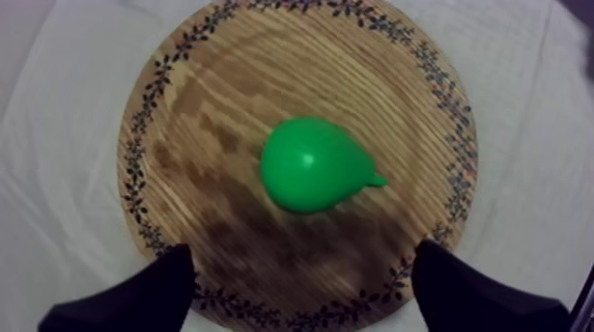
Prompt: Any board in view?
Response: Yes.

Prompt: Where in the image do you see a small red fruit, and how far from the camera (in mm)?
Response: Not in frame.

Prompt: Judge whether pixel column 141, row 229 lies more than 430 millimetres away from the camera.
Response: No.

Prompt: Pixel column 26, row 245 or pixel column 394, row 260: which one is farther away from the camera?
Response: Pixel column 26, row 245.

